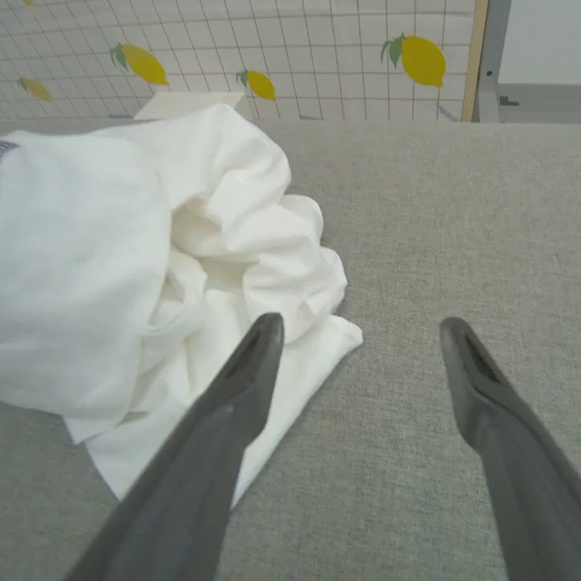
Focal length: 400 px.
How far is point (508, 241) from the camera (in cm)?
22.1
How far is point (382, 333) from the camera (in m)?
0.191
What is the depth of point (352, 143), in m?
0.305
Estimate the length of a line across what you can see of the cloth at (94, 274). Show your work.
Physical span ~ 14.3 cm
Endpoints: (81, 136), (115, 494)
Span in pixels = sqrt((115 - 81)**2 + (494 - 136)**2) = 360 px
